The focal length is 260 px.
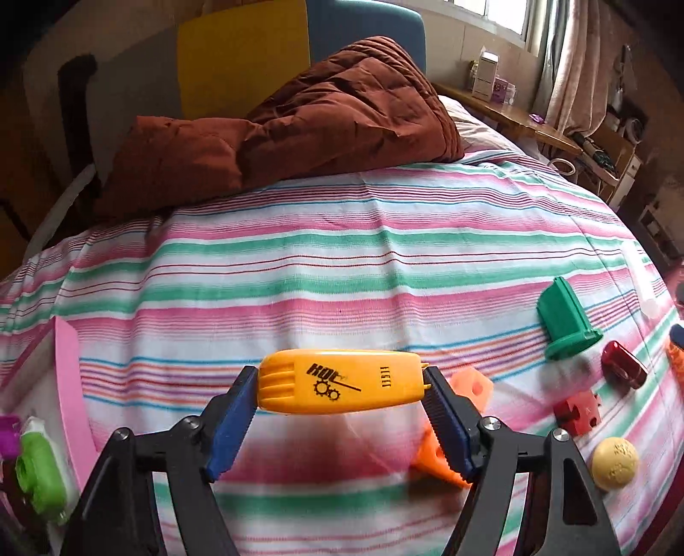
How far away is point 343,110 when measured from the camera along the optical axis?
233 millimetres

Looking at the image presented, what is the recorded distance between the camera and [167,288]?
16.7 centimetres

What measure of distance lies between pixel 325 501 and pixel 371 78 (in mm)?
466

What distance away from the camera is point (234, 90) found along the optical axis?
51.2 cm

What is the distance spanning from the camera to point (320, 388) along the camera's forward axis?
88 millimetres

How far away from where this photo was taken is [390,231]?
21.4 centimetres

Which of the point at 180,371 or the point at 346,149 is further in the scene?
the point at 346,149

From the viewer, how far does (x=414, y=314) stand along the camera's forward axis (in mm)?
170

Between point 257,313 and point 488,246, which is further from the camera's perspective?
point 488,246

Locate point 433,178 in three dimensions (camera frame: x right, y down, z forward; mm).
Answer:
(111, -142, 276)

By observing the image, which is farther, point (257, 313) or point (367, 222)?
point (367, 222)

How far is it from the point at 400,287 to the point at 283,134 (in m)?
0.188

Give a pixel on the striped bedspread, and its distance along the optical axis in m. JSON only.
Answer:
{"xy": [325, 265], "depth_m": 0.190}

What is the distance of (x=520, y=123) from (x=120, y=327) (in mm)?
987

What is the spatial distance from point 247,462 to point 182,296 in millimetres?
122

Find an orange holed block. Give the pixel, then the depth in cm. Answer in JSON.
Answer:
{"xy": [429, 454], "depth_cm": 10.3}

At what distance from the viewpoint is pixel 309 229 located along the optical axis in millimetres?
211

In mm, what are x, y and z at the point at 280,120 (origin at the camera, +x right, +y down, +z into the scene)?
(-62, -183, 221)

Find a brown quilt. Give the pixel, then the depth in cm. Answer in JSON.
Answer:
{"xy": [299, 128], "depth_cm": 22.1}

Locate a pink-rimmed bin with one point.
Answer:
(71, 385)

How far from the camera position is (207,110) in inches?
20.99
